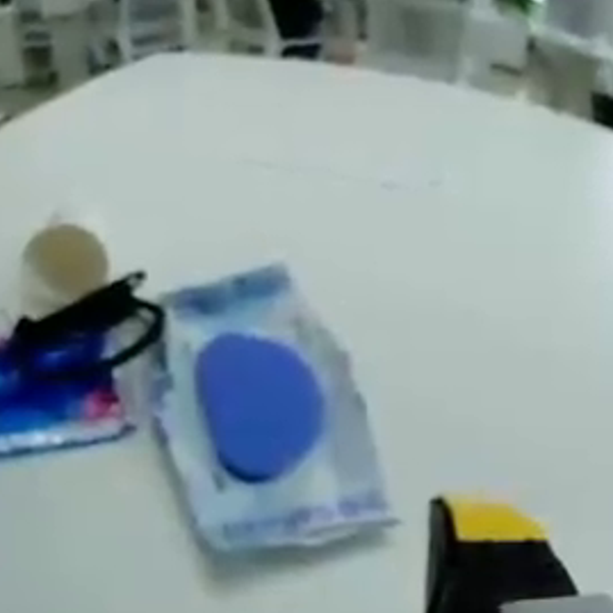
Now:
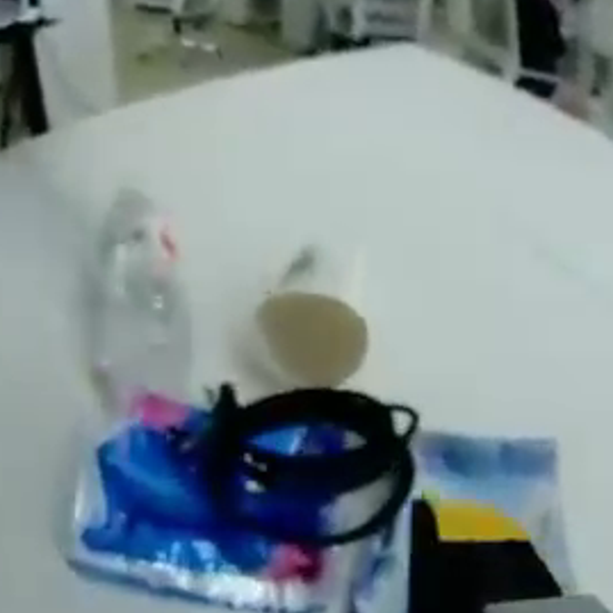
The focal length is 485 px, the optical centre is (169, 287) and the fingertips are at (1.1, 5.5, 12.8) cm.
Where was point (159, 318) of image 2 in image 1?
out of view
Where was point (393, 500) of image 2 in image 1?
[150, 333]
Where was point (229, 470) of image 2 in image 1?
[31, 353]
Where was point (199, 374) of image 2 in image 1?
[1, 316]
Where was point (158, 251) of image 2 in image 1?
out of view
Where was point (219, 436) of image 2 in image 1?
[19, 337]
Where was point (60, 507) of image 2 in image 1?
out of view
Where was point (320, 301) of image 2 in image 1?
[58, 230]
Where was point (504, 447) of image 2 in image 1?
[237, 281]
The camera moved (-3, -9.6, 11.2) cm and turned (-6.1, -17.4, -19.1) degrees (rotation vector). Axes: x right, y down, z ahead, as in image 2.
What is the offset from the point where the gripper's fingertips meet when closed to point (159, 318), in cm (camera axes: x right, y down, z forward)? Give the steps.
Same point in image 1: out of view, so can't triangulate
Estimated depth ≈ 33.5 cm
Right of the camera = (x - centre x) × depth / focal length = (159 - 169) × 33.5 / 485 = -0.7 cm
Down from the camera = (y - centre y) × depth / focal length = (318 - 287) × 33.5 / 485 = 2.1 cm
Offset = (right, down, depth) - fingertips = (-0.7, 2.1, 33.5) - (1.1, 5.5, 12.8) = (-1.8, -3.4, 20.7) cm
If I closed now, would that point be between the fingertips? no
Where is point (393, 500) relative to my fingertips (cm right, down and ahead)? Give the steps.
Same point in image 1: (150, 333)
Lens distortion: too large to triangulate
Estimated depth ≈ 19.8 cm
Right of the camera ≈ 10.7 cm
Down from the camera ≈ 10.2 cm
Offset = (right, down, depth) - fingertips = (10.7, 10.2, 19.8) - (1.1, 5.5, 12.8) = (9.6, 4.7, 7.0) cm
If I closed now, would that point be between the fingertips? no
